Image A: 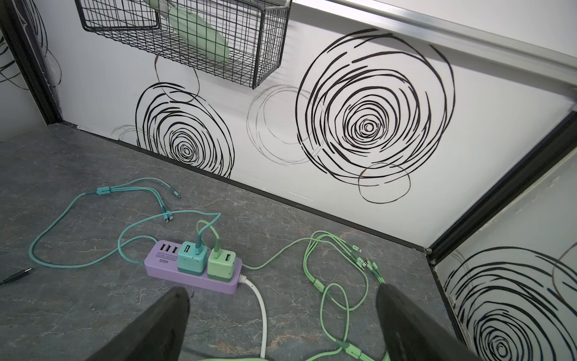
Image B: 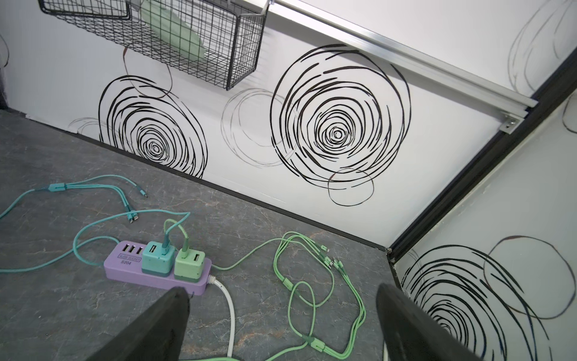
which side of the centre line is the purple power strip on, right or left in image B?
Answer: left
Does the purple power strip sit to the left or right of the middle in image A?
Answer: left
